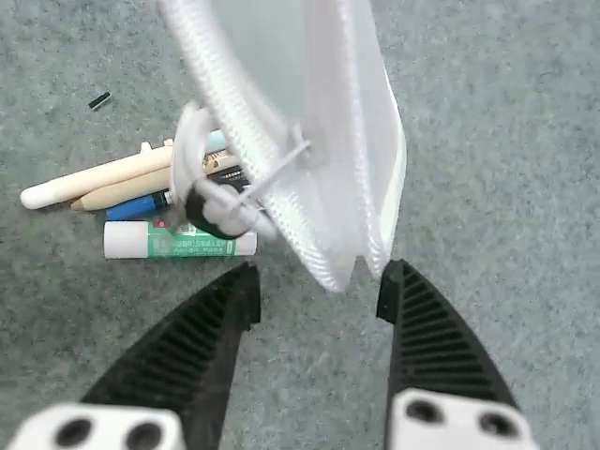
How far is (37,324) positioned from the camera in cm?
22.4

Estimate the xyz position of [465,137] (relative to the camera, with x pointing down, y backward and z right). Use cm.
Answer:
(-6.1, -31.3, 12.5)

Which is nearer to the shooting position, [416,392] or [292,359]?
[416,392]

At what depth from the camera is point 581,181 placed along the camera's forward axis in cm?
35.3

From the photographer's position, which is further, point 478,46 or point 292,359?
point 478,46

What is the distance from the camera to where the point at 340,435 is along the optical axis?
28.1 centimetres

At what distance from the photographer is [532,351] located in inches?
13.23

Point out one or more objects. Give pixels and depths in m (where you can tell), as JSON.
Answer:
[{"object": "glue stick", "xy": [178, 241], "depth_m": 0.231}, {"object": "blue pen", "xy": [137, 206], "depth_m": 0.231}, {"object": "cream pen", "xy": [93, 178], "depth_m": 0.223}, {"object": "zipper pull ring", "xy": [199, 172]}]

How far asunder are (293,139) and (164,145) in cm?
15.1

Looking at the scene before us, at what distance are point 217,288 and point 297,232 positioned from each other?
0.027 meters

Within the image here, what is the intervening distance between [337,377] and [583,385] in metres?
0.230

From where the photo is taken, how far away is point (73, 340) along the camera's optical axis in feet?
0.754

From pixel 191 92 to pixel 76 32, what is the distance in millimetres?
65

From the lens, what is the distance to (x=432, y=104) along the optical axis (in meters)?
0.303

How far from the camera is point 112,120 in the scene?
234mm

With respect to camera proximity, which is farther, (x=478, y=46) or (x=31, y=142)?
(x=478, y=46)

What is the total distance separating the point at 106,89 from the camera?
0.764 ft

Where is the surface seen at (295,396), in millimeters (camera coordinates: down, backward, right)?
(112, -271, 0)
